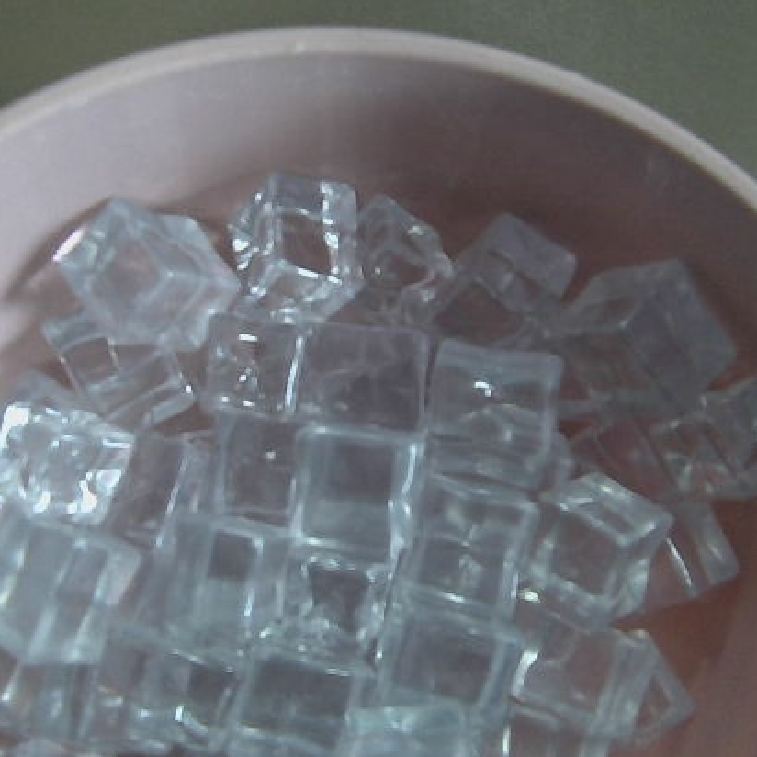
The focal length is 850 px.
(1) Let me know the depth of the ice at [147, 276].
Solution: 163 mm
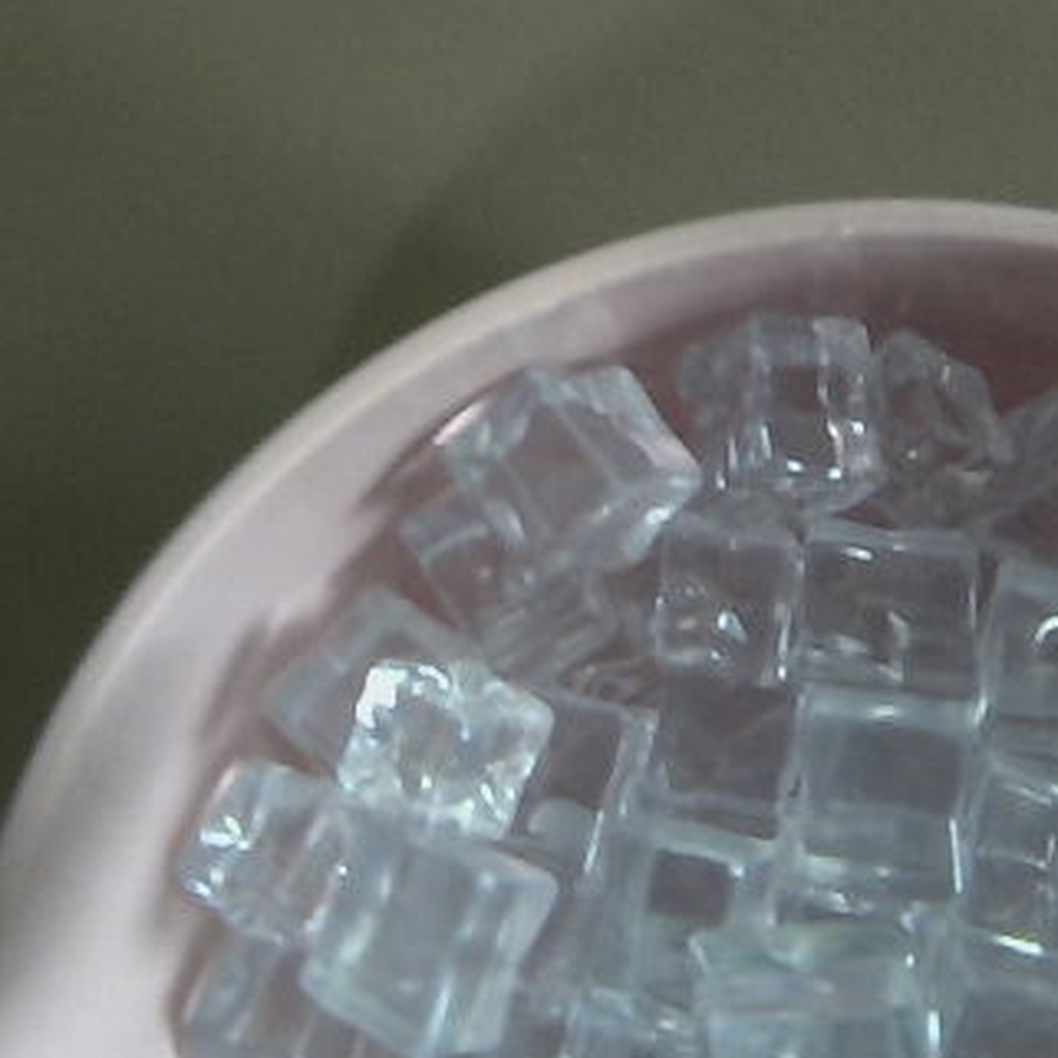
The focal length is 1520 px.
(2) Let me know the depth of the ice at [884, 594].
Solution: 202 mm
